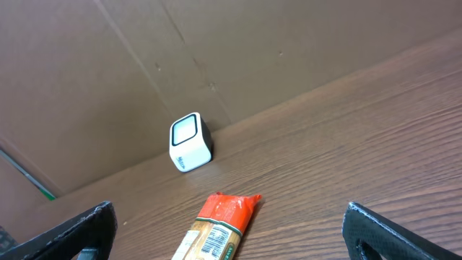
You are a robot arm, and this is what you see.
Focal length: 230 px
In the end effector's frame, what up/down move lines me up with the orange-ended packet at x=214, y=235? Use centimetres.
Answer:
17.7 cm down.
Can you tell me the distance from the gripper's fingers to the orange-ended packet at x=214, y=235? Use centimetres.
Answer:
22.9 cm.
